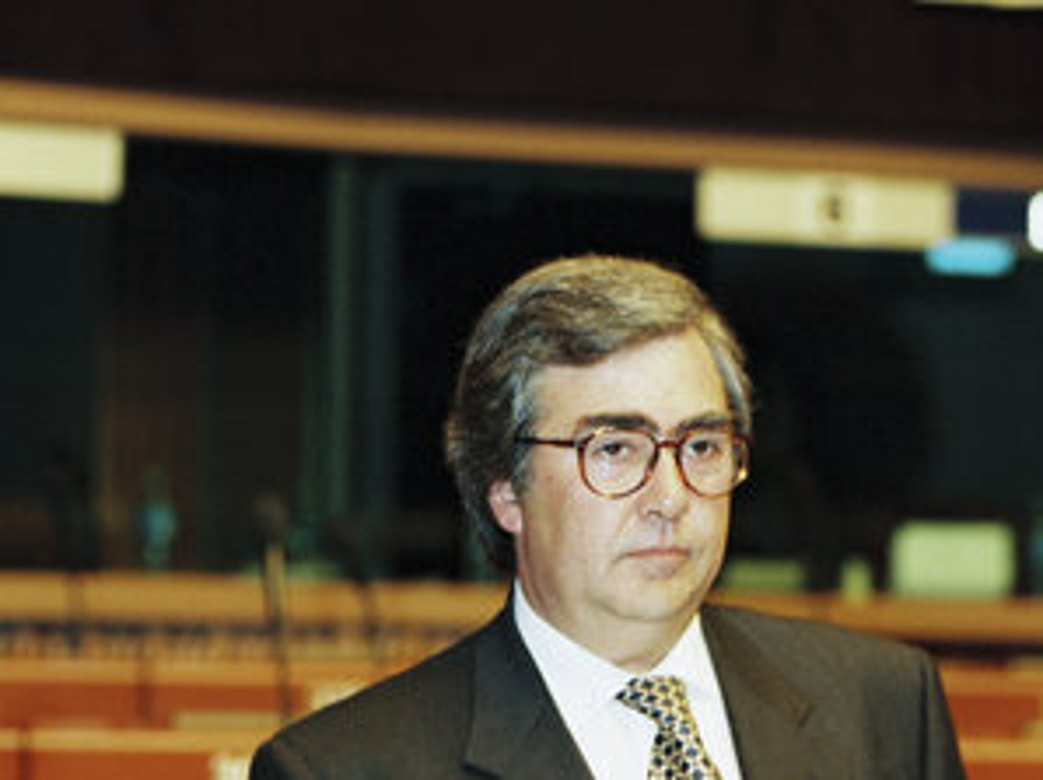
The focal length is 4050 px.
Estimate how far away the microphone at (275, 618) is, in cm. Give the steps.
Edges: (270, 492), (279, 714)
Actual size parallel to the image plane: about 36.4 cm
Size in the image = sqrt((279 - 270)^2 + (714 - 492)^2) = 222 px
Distance from the camera = focal length * actual size / size in the image = 4050 * 36.4 / 222 = 664.1 cm
